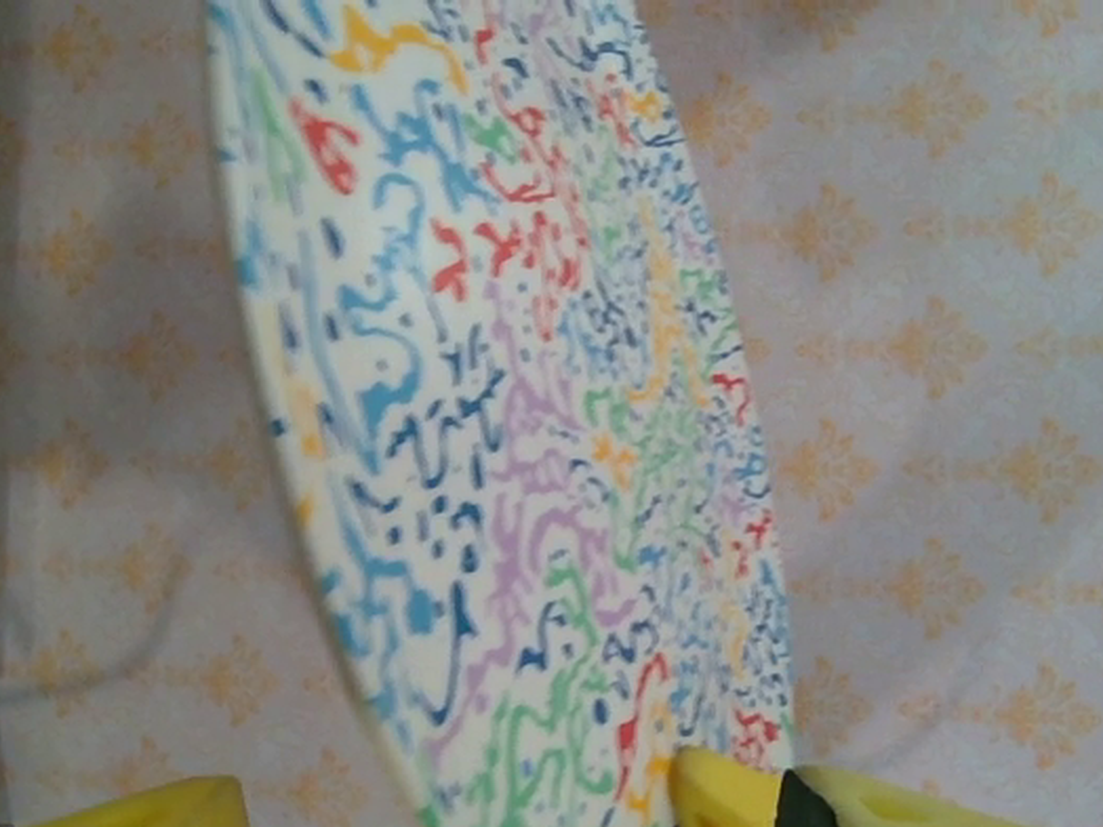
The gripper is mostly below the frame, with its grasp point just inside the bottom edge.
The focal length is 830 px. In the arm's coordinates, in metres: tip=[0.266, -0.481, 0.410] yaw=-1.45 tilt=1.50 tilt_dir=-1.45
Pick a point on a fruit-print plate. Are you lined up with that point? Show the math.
Fruit-print plate: at (489, 316)
Where the gripper would land, going straight down: (458, 810)
Error right in the picture ≈ 0.056 m
Error up in the picture ≈ 0.044 m
Picture right, in the arm's axes = (cos(yaw), sin(yaw)) = (cos(-1.45), sin(-1.45)) = (0.121, -0.993)
Picture up, in the arm's axes = (-sin(yaw), cos(yaw)) = (0.993, 0.121)
Move = error right × picture right + error up × picture up = 0.056 × (0.121, -0.993) + 0.044 × (0.993, 0.121) = (0.050, -0.050) m
New position = tip + move = (0.266, -0.481) + (0.050, -0.050) = (0.316, -0.531) m
Distance to move = √(0.050² + (-0.050)²) = 0.071 m
Lined up (within 0.02 m)? 0.071 ≥ 0.02, so no
